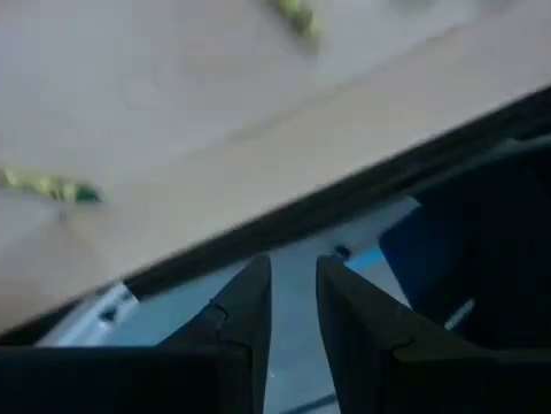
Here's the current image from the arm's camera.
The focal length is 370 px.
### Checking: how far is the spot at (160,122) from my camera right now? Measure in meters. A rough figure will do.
It's about 0.18 m away.

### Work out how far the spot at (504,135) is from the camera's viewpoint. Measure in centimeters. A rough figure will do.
That's 20 cm.

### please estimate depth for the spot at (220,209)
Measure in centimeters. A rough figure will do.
I'd estimate 20 cm.

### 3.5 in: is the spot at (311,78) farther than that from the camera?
yes

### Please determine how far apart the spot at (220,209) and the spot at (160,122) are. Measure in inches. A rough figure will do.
I get 2 in.

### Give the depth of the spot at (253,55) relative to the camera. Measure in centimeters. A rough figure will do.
Approximately 17 cm.

